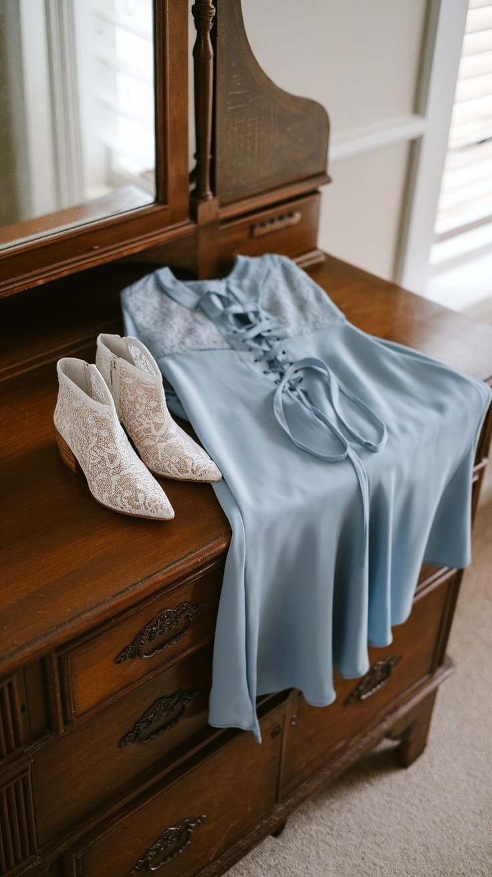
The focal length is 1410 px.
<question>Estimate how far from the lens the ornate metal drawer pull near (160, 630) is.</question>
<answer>~1.710 m</answer>
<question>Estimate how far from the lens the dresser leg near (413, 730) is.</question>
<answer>~2.351 m</answer>
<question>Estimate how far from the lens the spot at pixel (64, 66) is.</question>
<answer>~1.834 m</answer>
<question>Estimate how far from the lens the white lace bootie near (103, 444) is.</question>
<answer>~1.671 m</answer>
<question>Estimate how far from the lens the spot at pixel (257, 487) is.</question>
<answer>~1.726 m</answer>
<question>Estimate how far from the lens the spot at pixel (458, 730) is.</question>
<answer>~2.462 m</answer>
